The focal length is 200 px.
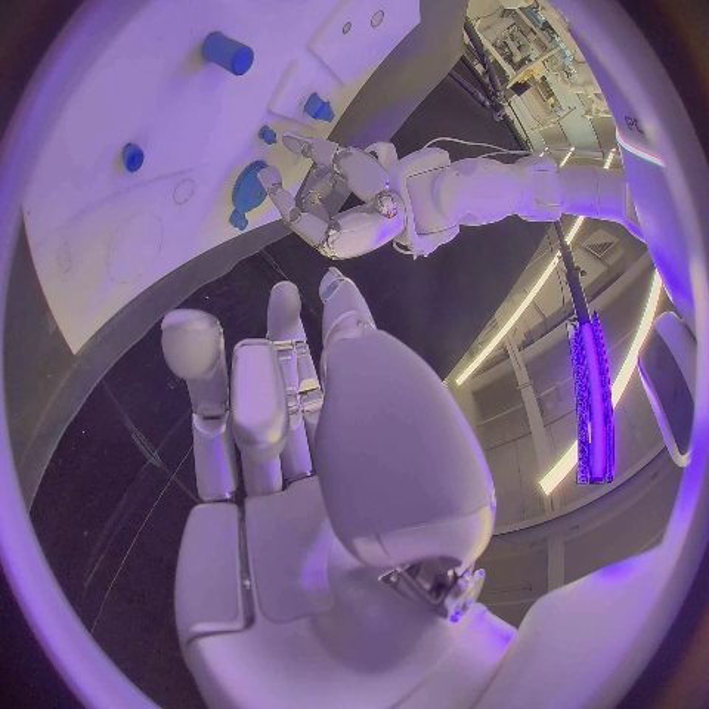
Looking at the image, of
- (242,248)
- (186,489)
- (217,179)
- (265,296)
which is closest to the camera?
(217,179)

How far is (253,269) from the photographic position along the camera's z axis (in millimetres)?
866

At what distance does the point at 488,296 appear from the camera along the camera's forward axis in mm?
1087

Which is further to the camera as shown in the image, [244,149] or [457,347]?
[457,347]

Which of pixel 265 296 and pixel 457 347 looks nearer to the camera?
pixel 265 296

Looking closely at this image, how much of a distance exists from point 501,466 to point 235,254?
126.24 inches

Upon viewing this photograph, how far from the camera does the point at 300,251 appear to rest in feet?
3.290

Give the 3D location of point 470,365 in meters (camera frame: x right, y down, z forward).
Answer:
(1.471, 0.110, 2.126)

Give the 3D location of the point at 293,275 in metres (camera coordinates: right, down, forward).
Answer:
(-0.299, -0.345, 1.035)

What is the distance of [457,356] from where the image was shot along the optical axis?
1.200 meters

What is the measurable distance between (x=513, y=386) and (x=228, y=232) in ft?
10.519

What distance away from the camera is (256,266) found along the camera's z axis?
0.885 meters

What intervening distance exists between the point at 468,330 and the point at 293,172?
4.095ft

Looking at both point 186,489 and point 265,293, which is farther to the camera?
point 265,293

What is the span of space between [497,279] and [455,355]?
19.66 inches

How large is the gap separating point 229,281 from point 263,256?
0.268 meters

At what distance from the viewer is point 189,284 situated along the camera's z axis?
0.235 metres

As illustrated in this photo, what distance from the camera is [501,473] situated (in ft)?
6.714

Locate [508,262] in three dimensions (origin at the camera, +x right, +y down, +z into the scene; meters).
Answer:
(1.076, -0.493, 1.019)

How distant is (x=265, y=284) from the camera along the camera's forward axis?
91.0 cm

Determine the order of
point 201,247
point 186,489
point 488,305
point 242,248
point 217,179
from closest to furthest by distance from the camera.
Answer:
point 217,179
point 201,247
point 242,248
point 186,489
point 488,305

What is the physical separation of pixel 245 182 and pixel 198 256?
0.104 meters

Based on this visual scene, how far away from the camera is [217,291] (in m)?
0.685
